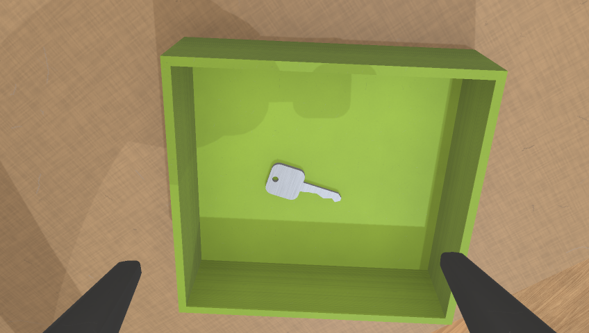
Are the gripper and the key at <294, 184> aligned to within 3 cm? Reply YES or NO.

NO

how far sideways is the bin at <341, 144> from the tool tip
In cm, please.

3.4 cm to the right

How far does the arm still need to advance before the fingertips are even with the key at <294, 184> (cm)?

around 16.3 cm

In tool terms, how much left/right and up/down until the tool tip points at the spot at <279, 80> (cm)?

0.5 cm to the left; 2.4 cm up

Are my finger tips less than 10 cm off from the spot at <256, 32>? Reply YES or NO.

NO

